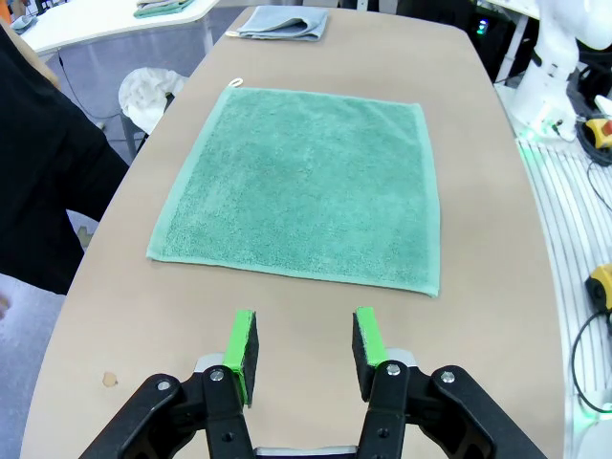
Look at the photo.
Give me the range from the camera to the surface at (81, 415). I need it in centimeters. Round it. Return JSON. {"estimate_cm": 28}
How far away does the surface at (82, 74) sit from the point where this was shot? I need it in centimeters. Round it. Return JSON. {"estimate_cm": 234}
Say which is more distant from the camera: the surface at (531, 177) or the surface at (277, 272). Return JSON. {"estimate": "surface at (531, 177)"}
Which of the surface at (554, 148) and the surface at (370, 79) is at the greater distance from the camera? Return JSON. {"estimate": "surface at (554, 148)"}
